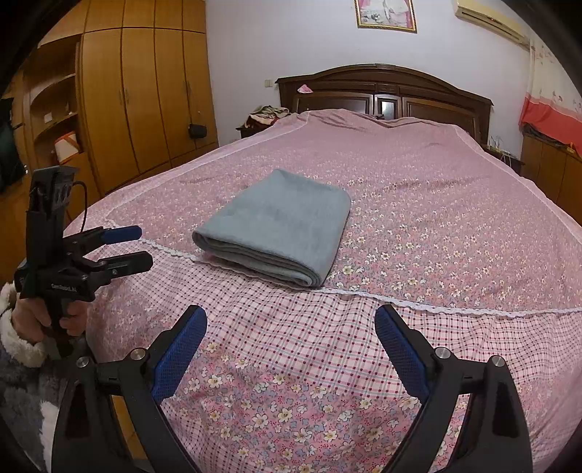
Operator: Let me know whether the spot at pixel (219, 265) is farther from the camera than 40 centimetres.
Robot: No
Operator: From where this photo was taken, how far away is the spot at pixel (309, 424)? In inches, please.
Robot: Somewhere near 4.2 inches.
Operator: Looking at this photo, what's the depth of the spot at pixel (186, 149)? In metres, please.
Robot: 2.110 metres.
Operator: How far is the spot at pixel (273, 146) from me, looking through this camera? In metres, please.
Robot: Depth: 0.756 metres.
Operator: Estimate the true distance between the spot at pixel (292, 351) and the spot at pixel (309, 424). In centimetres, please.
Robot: I get 5.7 centimetres.
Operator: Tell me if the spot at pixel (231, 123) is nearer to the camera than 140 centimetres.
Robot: No
